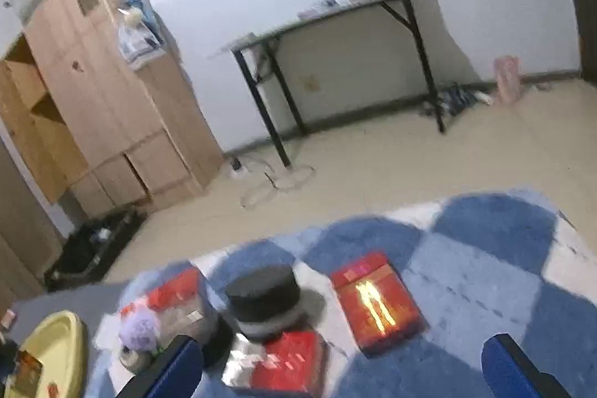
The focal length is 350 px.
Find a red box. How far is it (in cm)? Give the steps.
Location: (381, 311)
Opposite edges: (347, 318), (405, 286)
Span in the image = sqrt((405 - 347)^2 + (318 - 286)^2) = 66 px
True span: about 5.7 cm
Distance from the camera = focal length * true span / span in the image = 350 * 5.7 / 66 = 30.2 cm
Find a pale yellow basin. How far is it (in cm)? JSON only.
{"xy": [57, 341], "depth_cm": 60.1}
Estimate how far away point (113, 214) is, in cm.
212.2
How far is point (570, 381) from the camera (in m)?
0.20
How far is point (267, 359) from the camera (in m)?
0.30
